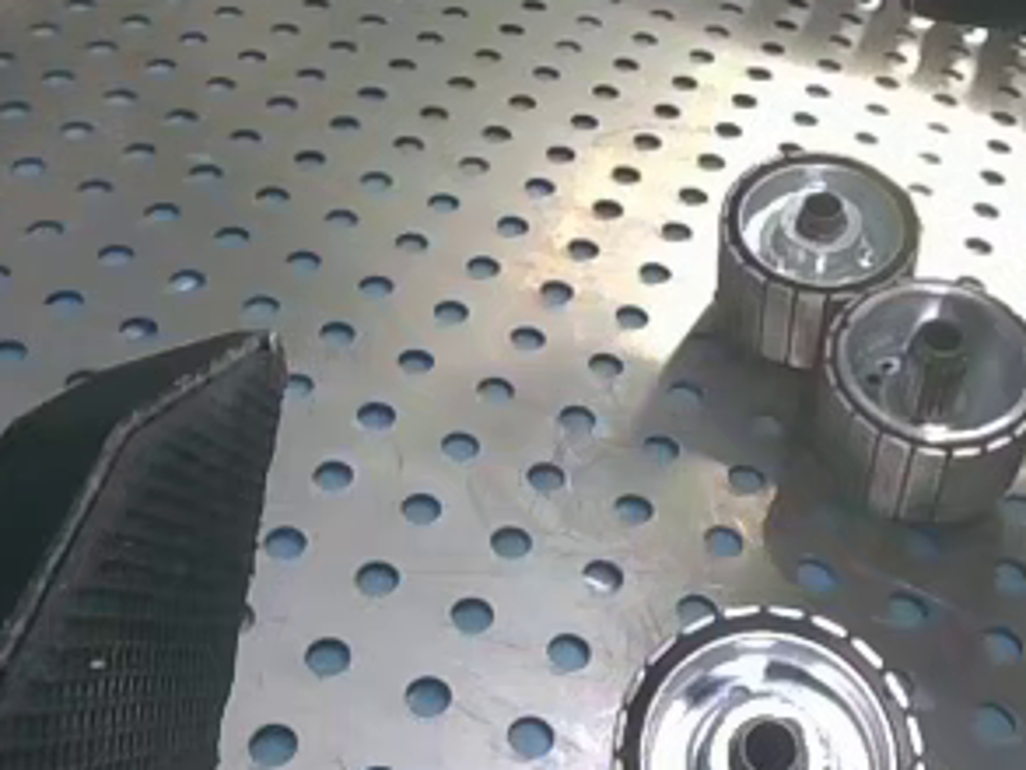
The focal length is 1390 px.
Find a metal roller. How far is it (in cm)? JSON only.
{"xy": [817, 229], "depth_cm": 24.3}
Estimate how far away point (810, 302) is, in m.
0.239
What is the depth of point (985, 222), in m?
0.303
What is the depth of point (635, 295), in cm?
26.4
